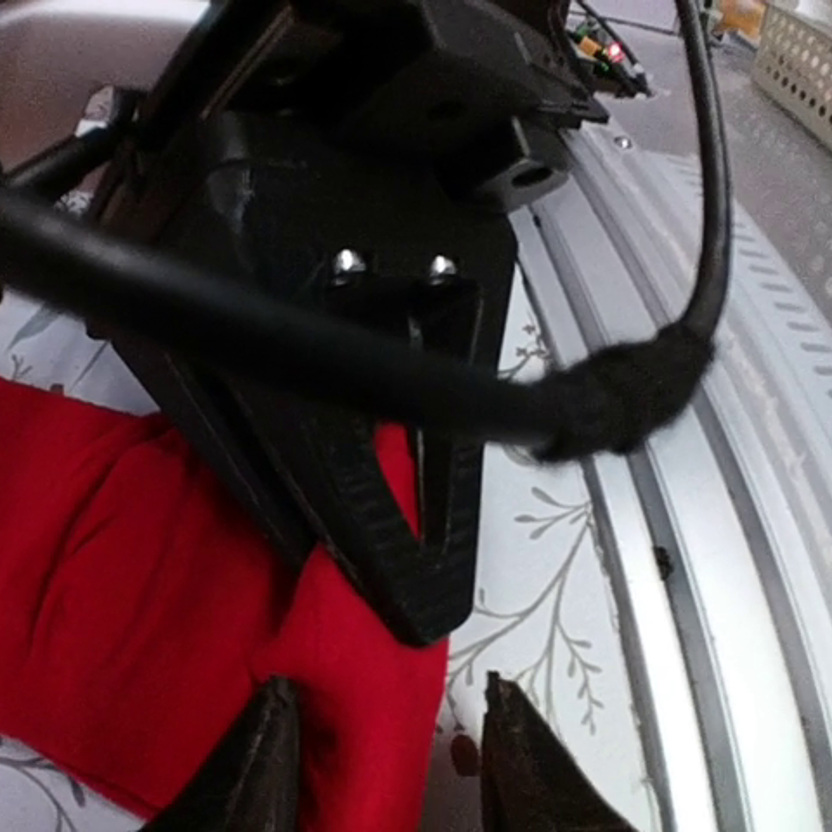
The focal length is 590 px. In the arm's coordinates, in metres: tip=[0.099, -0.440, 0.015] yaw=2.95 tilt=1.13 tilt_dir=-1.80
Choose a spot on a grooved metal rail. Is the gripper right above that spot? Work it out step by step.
Grooved metal rail: at (741, 574)
Spot straight below the gripper: (390, 706)
Error right in the image ~ 0.088 m
Error up in the image ~ 0.027 m
Image right, in the arm's axes = (cos(yaw), sin(yaw)) = (cos(2.95), sin(2.95)) = (-0.982, 0.190)
Image up, in the arm's axes = (-sin(yaw), cos(yaw)) = (-0.190, -0.982)
Move = error right * image right + error up * image up = 0.088 * (-0.982, 0.190) + 0.027 * (-0.190, -0.982) = (-0.092, -0.010) m
Target = tip + move = (0.099, -0.440) + (-0.092, -0.010) = (0.007, -0.450) m
Distance to move = sqrt((-0.092)**2 + (-0.010)**2) = 0.093 m
Lined up (within 0.02 m)? 0.093 >= 0.02, so no
